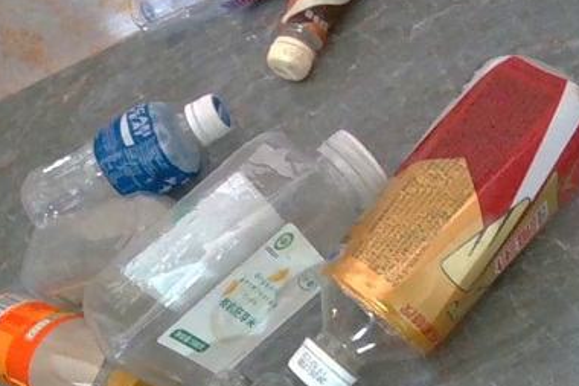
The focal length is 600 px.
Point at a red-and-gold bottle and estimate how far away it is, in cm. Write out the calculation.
Location: (471, 228)
Opposite edges: (385, 189), (494, 279)
Span in the image = sqrt((494 - 385)^2 + (279 - 189)^2) = 141 px
Real span ≈ 6.5 cm
Depth = focal length * real span / span in the image = 600 * 6.5 / 141 = 27.7 cm
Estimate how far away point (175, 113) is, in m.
0.423
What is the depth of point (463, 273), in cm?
26.0
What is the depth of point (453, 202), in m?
0.260
